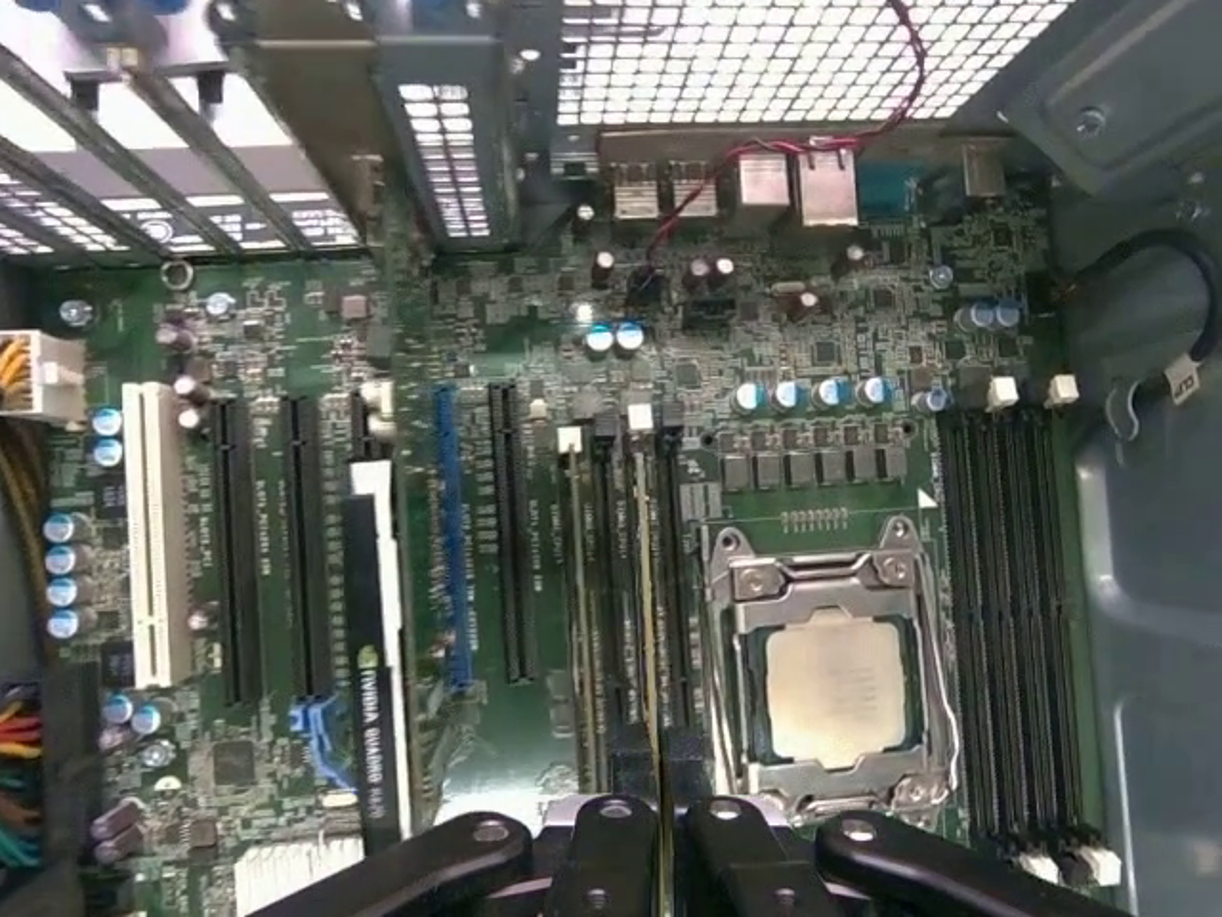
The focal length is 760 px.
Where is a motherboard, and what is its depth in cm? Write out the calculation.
Pixel: (652, 444)
Endpoints: (48, 588), (1072, 514)
Span in the image = √((1072 - 48)² + (588 - 514)²) = 1027 px
True span ≈ 31.6 cm
Distance = focal length · true span / span in the image = 760 · 31.6 / 1027 = 23.4 cm
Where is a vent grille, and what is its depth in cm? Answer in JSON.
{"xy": [646, 62], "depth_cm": 17.4}
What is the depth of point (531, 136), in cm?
20.5
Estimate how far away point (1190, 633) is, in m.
0.214
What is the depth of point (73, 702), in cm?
20.6
